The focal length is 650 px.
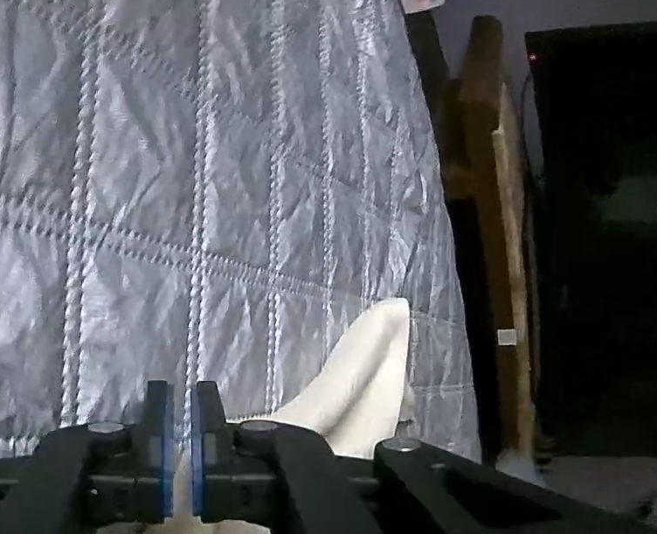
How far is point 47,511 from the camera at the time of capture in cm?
7.2

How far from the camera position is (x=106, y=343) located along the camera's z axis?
19.5cm

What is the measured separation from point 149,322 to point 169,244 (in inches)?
1.15

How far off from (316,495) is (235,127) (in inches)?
8.32

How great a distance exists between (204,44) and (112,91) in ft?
0.21

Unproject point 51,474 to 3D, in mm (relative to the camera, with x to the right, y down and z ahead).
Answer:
(-37, 29, 82)

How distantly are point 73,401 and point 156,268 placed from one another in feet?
0.19

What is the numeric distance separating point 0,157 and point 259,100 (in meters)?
0.16

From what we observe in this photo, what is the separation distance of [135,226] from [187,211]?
1.19 inches

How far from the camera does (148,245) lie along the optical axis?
21.7cm

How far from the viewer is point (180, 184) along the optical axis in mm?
234

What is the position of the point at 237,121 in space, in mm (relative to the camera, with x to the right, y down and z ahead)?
(-38, -62, 275)

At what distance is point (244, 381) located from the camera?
273 mm

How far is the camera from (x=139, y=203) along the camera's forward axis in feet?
0.70

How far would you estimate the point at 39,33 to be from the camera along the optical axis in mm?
170

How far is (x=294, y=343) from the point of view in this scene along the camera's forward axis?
0.32 metres

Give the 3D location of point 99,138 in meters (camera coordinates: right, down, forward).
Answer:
(-0.071, -0.040, 0.195)

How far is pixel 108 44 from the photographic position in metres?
0.20
